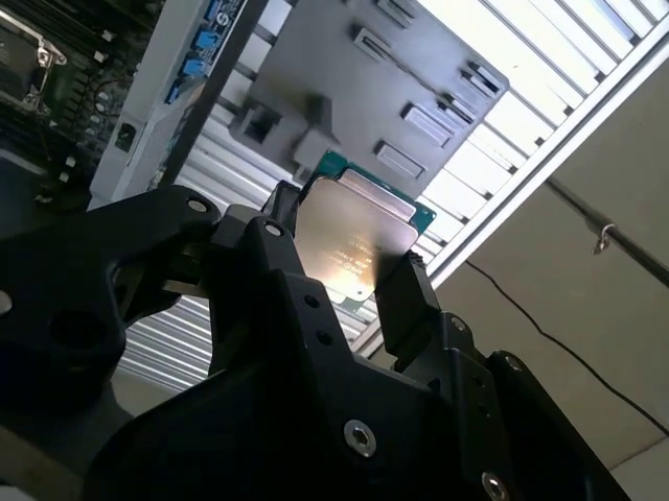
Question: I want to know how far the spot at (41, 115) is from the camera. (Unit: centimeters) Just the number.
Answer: 40.8

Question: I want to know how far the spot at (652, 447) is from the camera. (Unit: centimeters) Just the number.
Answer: 226.7

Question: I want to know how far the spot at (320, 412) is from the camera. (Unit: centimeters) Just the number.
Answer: 6.3

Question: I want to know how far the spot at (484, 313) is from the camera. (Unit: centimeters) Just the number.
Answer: 170.4

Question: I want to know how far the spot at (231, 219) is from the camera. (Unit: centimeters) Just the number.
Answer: 11.5

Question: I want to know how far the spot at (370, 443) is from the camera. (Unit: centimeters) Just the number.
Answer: 6.3

